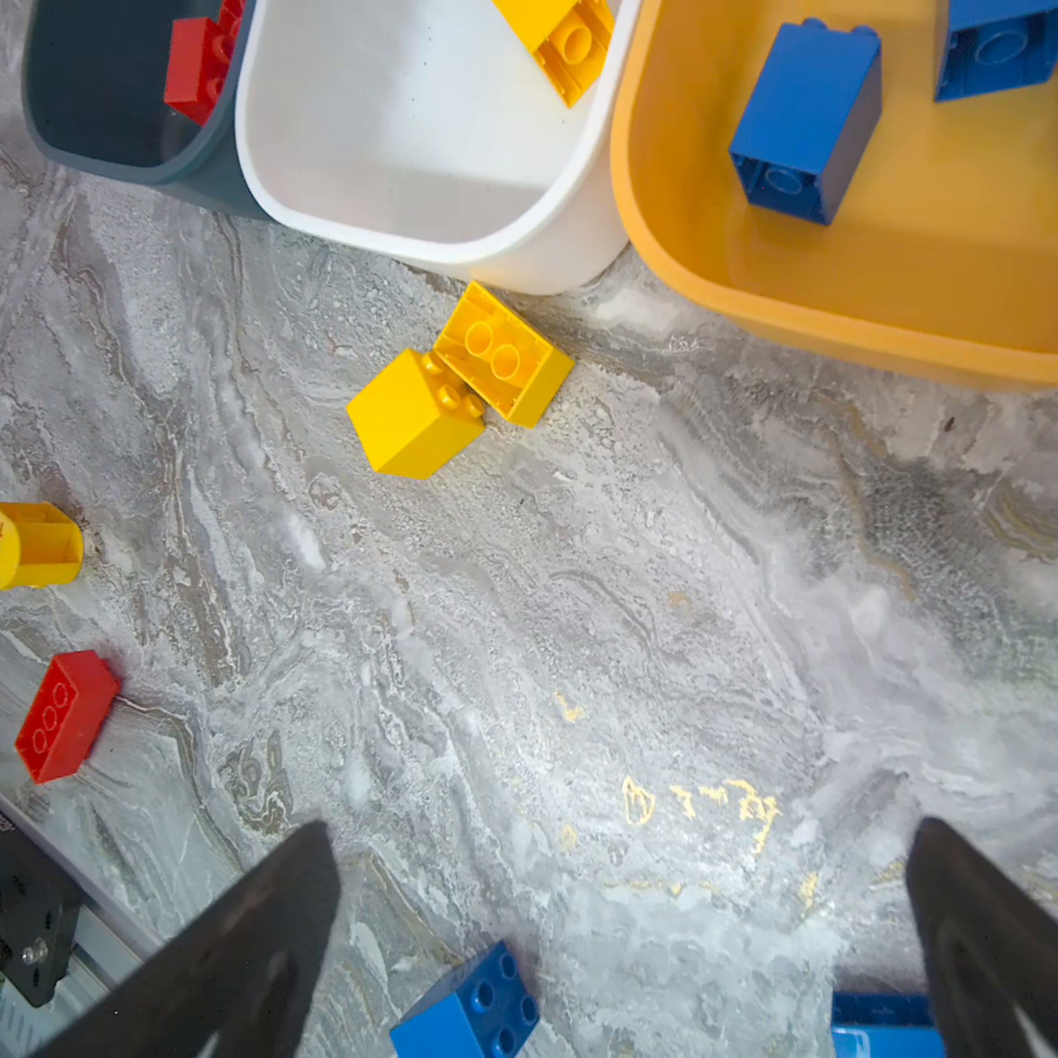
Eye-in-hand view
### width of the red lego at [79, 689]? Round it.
~4cm

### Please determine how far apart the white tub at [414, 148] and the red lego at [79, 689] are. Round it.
~32cm

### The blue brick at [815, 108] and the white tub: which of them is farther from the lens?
the white tub

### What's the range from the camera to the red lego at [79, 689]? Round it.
~33cm

